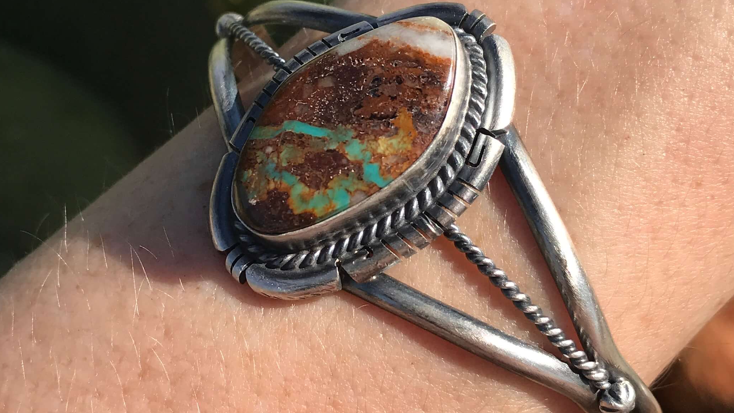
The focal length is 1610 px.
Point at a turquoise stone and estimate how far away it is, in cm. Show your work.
Position in the image: (346, 124)
Edges: (243, 219), (452, 30)
Size in the image = √((452 - 243)² + (219 - 30)²) = 282 px
Physical size ≈ 2.6 cm
Depth = focal length × physical size / size in the image = 1610 × 2.6 / 282 = 14.8 cm
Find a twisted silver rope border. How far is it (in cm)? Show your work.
Position in the image: (403, 209)
Edges: (271, 269), (487, 100)
Size in the image = √((487 - 271)² + (269 - 100)²) = 274 px
Physical size ≈ 2.5 cm
Depth = focal length × physical size / size in the image = 1610 × 2.5 / 274 = 14.7 cm
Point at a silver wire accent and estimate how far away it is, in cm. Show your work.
Position in the image: (532, 313)
Edges: (446, 225), (606, 387)
Size in the image = √((606 - 446)² + (387 - 225)²) = 228 px
Physical size ≈ 2.1 cm
Depth = focal length × physical size / size in the image = 1610 × 2.1 / 228 = 14.8 cm
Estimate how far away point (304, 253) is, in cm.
14.7
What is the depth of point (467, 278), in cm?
15.2
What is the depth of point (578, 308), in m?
0.146
